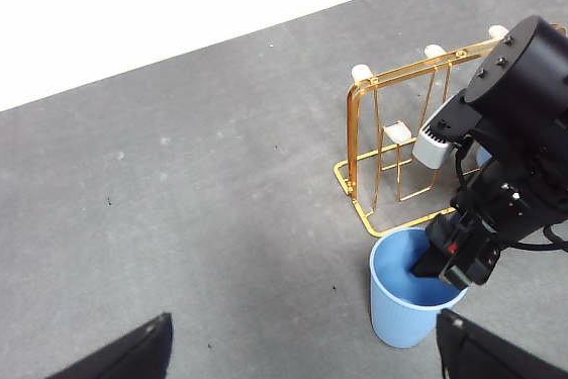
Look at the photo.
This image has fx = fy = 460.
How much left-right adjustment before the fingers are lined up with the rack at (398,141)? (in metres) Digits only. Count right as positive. 0.09
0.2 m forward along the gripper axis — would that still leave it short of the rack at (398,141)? Yes
